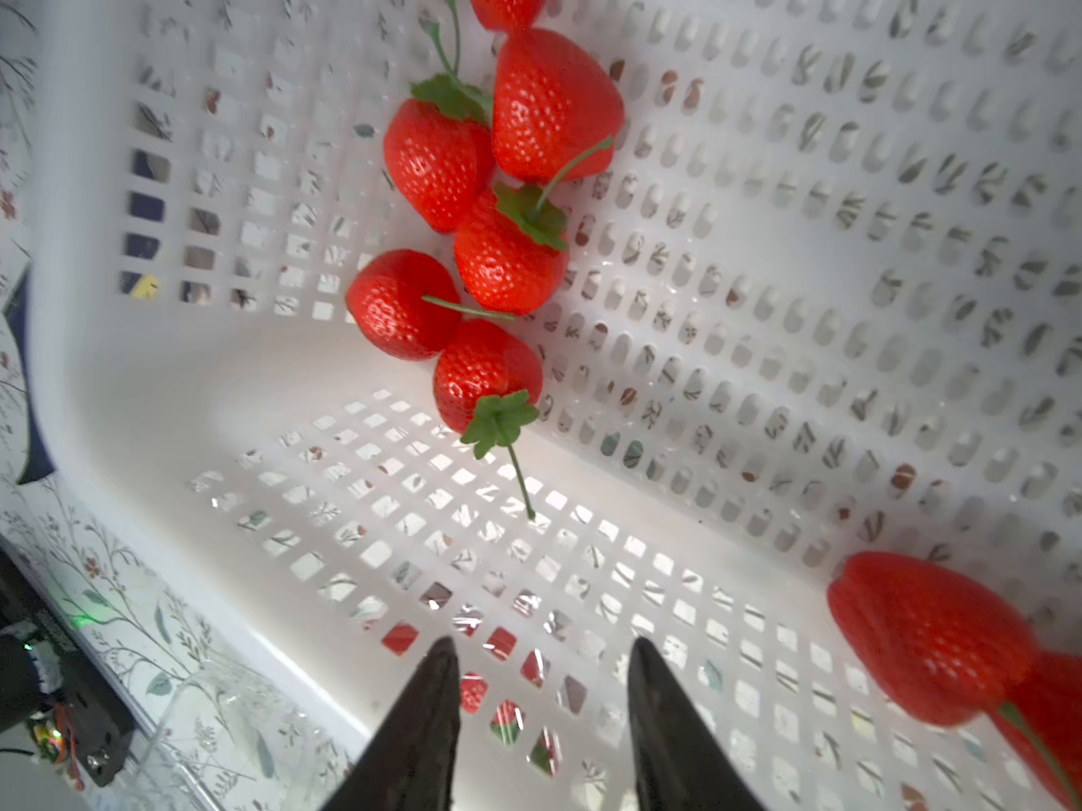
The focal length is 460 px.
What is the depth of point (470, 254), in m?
0.142
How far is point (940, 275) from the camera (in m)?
0.134
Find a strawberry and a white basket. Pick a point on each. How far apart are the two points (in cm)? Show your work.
Strawberry: at (944, 645), depth ≈ 12.0 cm
White basket: at (879, 331), depth ≈ 14.2 cm
Difference across the image ≈ 7.9 cm
Depth difference = 14.2 − 12.0 = 2.2 cm
Distance = √(difference across the image² + depth difference²) = √(7.9² + 2.2²) = 8.2 cm
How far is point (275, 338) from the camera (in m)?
0.165
